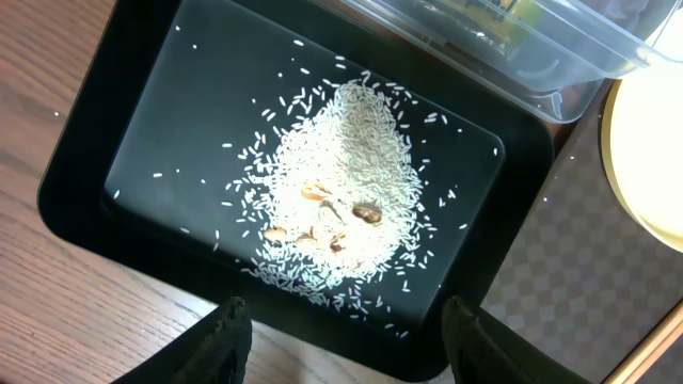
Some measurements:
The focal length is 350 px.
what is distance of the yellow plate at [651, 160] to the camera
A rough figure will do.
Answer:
26 cm
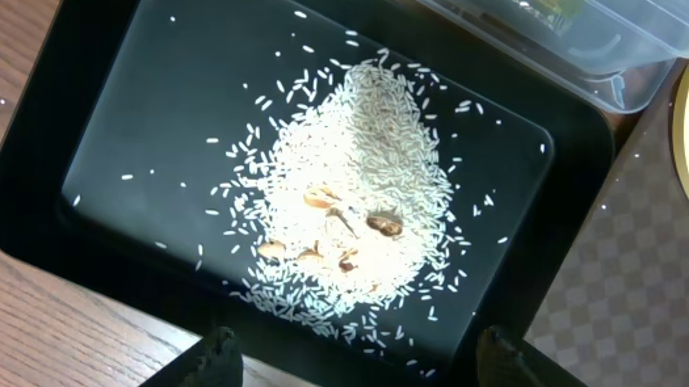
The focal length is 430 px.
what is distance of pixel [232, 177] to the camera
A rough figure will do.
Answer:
24 cm
